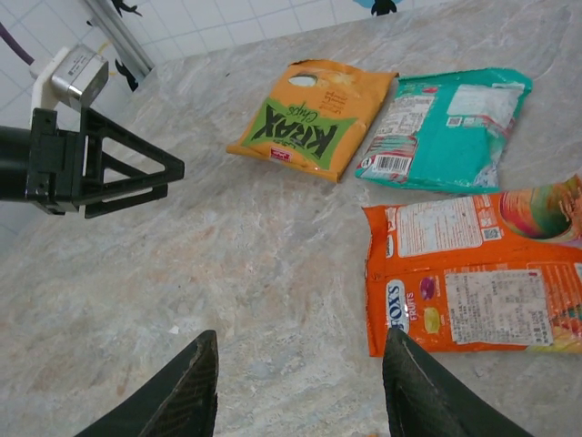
Q: Scanning the photo from left to right, which object comes up first: the yellow-orange packet near (316, 116) or the teal packet near (441, 137)?
a: the teal packet
b: the yellow-orange packet
A: b
Q: From the camera's view, a person staring at the yellow-orange packet near (316, 116) hears 'look at the teal packet near (441, 137)'. Which way do they turn, left or right?
a: left
b: right
A: b
